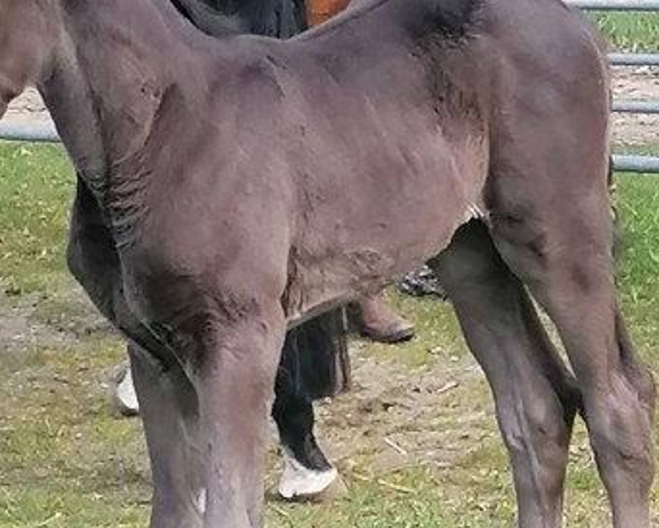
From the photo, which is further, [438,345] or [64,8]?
[438,345]

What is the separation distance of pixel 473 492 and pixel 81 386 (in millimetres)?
1723

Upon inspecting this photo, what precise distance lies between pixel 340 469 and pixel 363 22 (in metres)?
2.31

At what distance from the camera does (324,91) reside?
362 cm

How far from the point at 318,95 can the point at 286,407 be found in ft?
6.43

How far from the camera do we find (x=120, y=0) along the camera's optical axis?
332 centimetres

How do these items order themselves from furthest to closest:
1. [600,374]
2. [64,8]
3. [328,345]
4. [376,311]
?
[376,311] > [328,345] > [600,374] > [64,8]

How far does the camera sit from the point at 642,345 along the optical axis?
685 centimetres

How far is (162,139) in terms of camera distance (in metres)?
3.37

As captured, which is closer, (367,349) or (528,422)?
(528,422)

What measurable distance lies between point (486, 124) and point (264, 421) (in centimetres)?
77

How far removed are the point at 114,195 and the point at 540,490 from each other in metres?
1.18

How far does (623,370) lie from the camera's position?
12.8ft

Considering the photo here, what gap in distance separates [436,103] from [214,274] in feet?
2.12

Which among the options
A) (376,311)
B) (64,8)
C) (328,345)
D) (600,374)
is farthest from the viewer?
(376,311)

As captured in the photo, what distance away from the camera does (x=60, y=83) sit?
3296 millimetres

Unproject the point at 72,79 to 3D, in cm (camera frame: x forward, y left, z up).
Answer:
(329, 43, 31)

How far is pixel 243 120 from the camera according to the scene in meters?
3.45

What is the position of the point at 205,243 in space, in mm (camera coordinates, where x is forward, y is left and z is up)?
(3316, 211, 34)

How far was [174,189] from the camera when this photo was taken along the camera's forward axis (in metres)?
3.35

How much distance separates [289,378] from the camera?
525 centimetres

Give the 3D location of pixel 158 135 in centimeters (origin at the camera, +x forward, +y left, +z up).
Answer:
(337, 29, 22)

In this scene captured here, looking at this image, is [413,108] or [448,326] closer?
[413,108]
